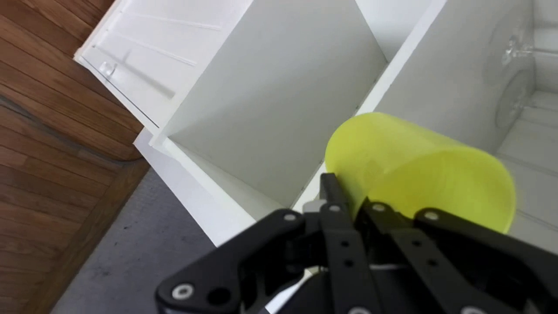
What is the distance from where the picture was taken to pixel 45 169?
1108mm

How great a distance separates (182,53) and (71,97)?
770 mm

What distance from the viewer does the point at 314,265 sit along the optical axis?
0.415ft

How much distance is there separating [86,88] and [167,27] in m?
0.638

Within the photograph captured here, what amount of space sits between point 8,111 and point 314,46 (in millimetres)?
1016

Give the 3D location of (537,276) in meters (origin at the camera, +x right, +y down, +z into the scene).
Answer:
(0.073, 0.033, 0.091)

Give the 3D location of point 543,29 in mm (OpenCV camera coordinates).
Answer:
(298, -147, 363)

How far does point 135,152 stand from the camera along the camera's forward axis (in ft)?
4.185

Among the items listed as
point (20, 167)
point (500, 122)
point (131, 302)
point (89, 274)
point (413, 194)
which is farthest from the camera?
point (131, 302)

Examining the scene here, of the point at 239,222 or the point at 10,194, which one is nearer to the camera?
the point at 239,222

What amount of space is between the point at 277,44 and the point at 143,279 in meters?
1.460

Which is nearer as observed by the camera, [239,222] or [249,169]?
[239,222]

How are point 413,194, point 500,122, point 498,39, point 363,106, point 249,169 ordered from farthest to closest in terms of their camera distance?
1. point 249,169
2. point 500,122
3. point 498,39
4. point 363,106
5. point 413,194

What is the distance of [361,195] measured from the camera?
0.138 metres

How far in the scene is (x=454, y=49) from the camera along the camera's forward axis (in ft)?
0.932

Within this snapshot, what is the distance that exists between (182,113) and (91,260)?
4.048 ft

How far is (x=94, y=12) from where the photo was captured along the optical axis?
1027mm

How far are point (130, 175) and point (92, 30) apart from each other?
553mm

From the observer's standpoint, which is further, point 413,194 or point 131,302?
point 131,302

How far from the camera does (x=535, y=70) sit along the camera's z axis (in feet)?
1.386

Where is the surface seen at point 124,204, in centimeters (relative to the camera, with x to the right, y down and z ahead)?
(-65.2, 18.8, 133.3)

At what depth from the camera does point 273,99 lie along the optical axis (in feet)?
1.641

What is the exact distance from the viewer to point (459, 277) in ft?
0.265
